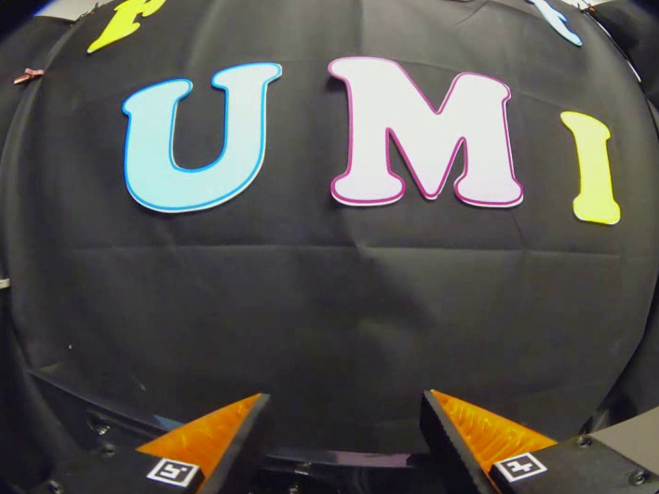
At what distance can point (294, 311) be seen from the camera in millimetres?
513

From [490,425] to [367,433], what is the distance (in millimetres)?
556

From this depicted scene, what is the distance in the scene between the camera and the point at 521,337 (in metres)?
0.490

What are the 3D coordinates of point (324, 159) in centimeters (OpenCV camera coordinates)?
(-1.0, -16.7, 48.9)

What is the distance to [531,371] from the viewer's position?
1.604 feet

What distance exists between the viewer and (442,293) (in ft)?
1.631

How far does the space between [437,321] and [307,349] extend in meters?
0.239

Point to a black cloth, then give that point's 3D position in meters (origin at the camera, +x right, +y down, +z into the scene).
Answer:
(340, 298), at (0.018, 0.099, 0.508)

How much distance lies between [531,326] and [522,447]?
540mm

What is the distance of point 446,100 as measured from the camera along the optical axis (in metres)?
0.468

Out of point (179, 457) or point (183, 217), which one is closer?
point (179, 457)

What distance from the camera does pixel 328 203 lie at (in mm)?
496

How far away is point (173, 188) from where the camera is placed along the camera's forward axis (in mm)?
499

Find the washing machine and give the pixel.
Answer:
(340, 484)

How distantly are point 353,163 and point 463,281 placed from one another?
0.299 m

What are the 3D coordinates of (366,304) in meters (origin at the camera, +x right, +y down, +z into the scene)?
(0.062, 0.112, 0.507)

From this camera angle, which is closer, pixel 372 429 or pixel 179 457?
pixel 179 457

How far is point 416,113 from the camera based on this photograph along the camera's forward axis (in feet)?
1.552
